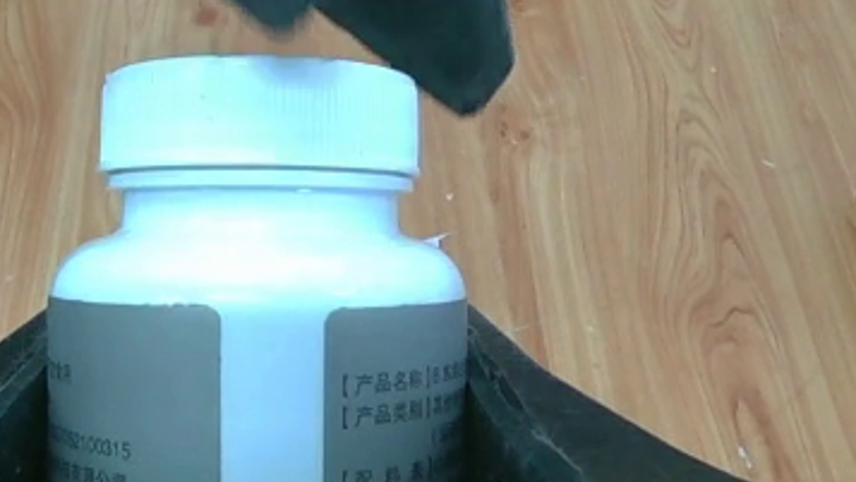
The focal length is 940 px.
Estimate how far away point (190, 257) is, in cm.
9.3
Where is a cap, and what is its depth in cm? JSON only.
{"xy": [205, 109], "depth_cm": 9.8}
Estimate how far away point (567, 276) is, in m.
0.428
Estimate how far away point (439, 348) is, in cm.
9.9
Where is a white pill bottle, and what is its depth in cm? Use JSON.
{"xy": [257, 344], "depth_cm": 8.9}
